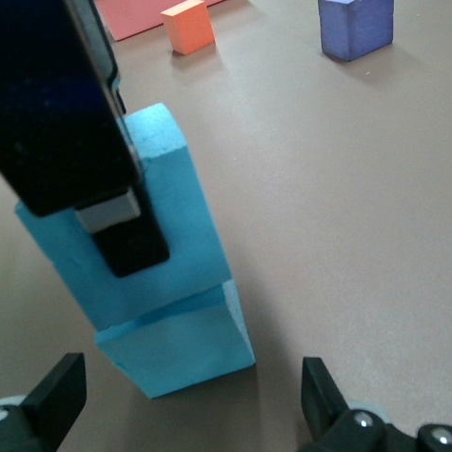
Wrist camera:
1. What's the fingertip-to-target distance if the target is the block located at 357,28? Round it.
Roughly 0.39 metres
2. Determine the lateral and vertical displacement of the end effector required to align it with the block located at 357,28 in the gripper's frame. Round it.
0.16 metres right and 0.25 metres up
